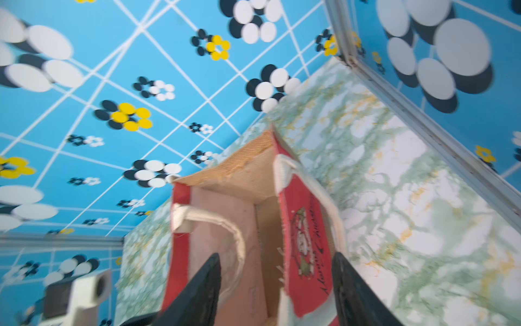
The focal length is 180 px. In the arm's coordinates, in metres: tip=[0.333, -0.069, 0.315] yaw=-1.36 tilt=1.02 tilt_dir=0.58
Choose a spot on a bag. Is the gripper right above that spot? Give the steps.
Bag: at (283, 213)
Where the gripper would land: (353, 259)
Error right in the picture ≈ -0.028 m
Error up in the picture ≈ 0.040 m
Picture right, in the arm's axes = (cos(yaw), sin(yaw)) = (cos(-1.36), sin(-1.36)) = (0.209, -0.978)
Picture up, in the arm's axes = (-sin(yaw), cos(yaw)) = (0.978, 0.209)
Move = error right * picture right + error up * picture up = -0.028 * (0.209, -0.978) + 0.040 * (0.978, 0.209) = (0.033, 0.036) m
Target = tip + move = (0.333, -0.069) + (0.033, 0.036) = (0.366, -0.033) m
Distance to move = sqrt(0.033^2 + 0.036^2) = 0.049 m
Lined up (within 0.02 m)? 0.049 >= 0.02, so no
